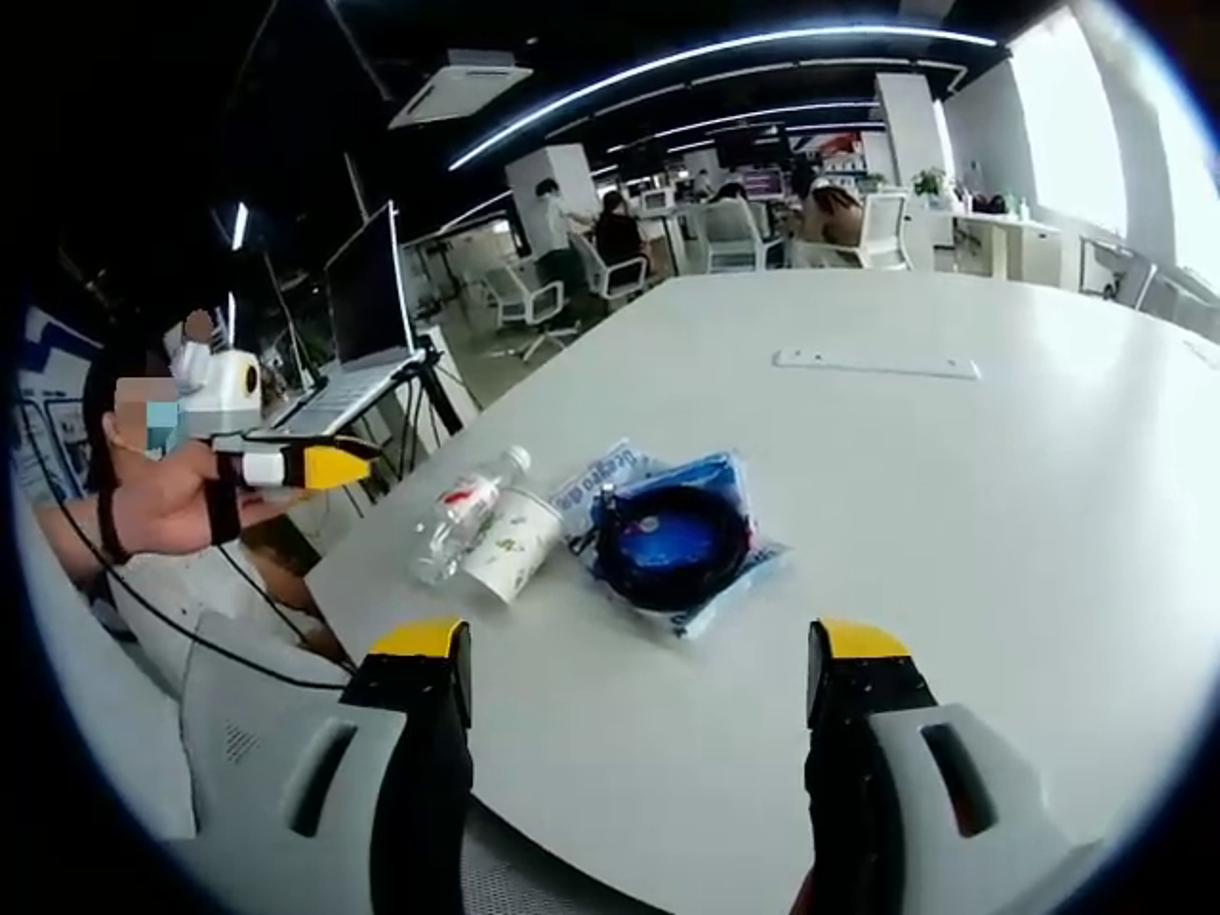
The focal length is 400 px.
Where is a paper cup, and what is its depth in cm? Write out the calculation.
Pixel: (523, 528)
Opposite edges: (486, 524), (541, 563)
Size in the image = sqrt((541 - 486)**2 + (563 - 524)**2) = 67 px
Real size ~ 5.2 cm
Depth = focal length * real size / size in the image = 400 * 5.2 / 67 = 31.0 cm
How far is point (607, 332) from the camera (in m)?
0.836
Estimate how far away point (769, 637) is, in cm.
22.2
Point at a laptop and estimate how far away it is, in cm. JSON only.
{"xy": [370, 319], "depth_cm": 54.1}
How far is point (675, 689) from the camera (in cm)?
21.2
